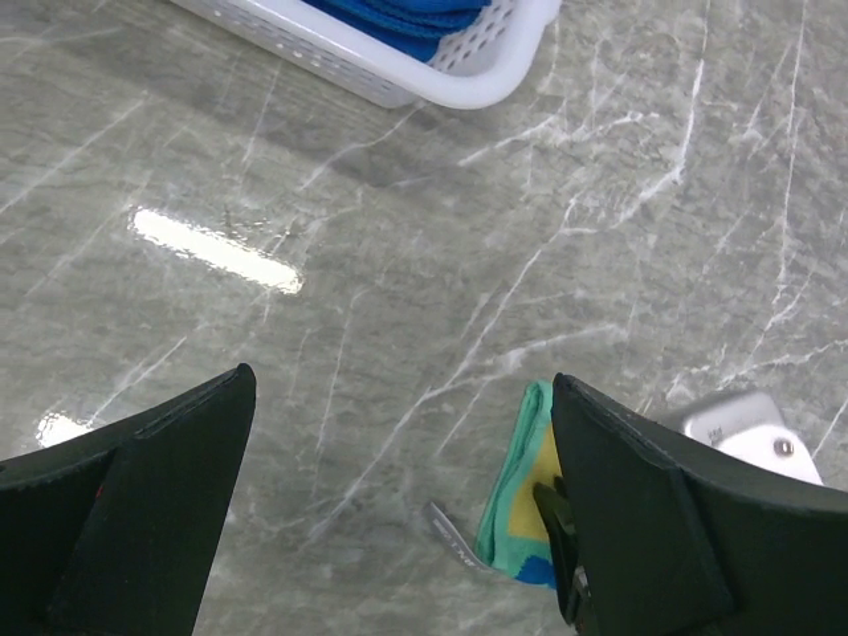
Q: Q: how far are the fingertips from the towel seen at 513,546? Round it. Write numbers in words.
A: nine inches
